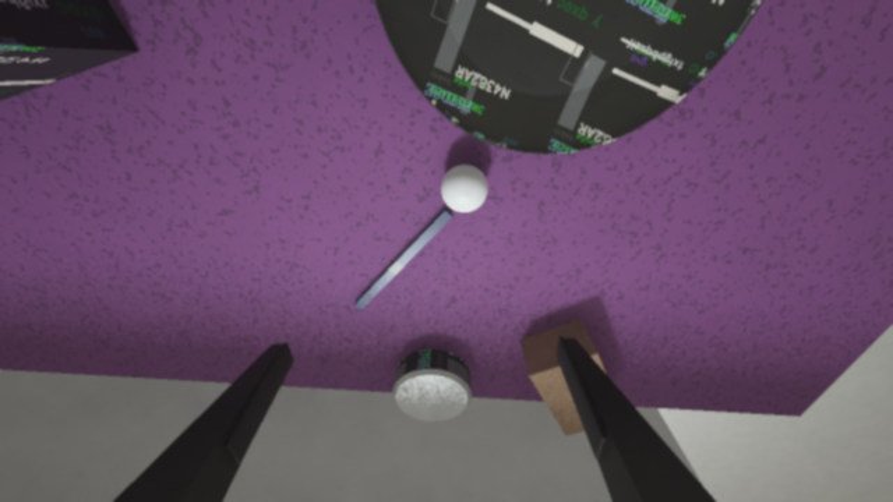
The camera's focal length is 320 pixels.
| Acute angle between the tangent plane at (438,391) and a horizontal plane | 0° |
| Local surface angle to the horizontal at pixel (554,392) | 0° |
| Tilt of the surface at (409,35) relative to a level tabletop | 26° |
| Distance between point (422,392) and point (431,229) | 0.179 m |
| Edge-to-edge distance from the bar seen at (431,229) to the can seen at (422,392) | 0.078 m |
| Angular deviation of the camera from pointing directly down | 30° |
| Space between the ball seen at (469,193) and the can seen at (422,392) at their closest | 0.169 m |
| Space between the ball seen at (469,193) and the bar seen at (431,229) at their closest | 0.012 m |
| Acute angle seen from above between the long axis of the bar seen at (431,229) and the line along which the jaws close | 47° |
